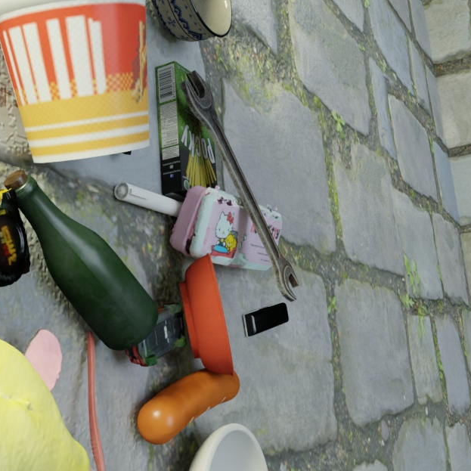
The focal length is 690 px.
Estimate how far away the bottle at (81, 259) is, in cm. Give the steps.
Edge pixels: (10, 173), (142, 340)
True size ≈ 16.9 cm
Size in pixels = √((142 - 10)² + (340 - 173)²) = 213 px
Distance = focal length × true size / size in pixels = 690 × 16.9 / 213 = 54.7 cm
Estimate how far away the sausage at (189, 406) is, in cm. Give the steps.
Edge pixels: (140, 434), (234, 371)
True size ≈ 10.9 cm
Size in pixels = √((234 - 140)² + (434 - 371)²) = 113 px
Distance = focal length × true size / size in pixels = 690 × 10.9 / 113 = 66.6 cm
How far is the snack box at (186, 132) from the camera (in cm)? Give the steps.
Edge pixels: (174, 61), (181, 199)
True size ≈ 15.5 cm
Size in pixels = √((181 - 174)² + (199 - 61)²) = 138 px
Distance = focal length × true size / size in pixels = 690 × 15.5 / 138 = 77.5 cm
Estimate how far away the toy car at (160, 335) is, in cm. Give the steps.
Edge pixels: (181, 305), (135, 364)
True size ≈ 6.8 cm
Size in pixels = √((181 - 135)² + (364 - 305)²) = 75 px
Distance = focal length × true size / size in pixels = 690 × 6.8 / 75 = 62.6 cm
